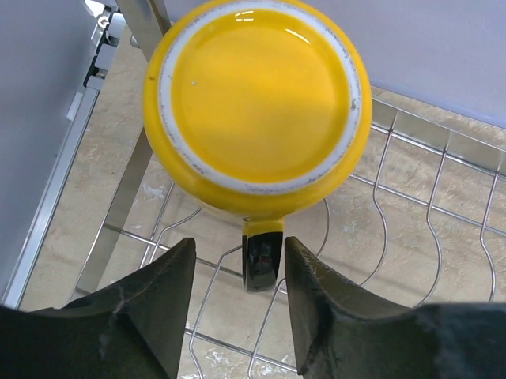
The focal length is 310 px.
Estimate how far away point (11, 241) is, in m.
0.213
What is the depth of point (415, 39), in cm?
19.8
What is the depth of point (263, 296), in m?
0.230
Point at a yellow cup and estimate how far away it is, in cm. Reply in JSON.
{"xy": [258, 102], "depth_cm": 10.7}
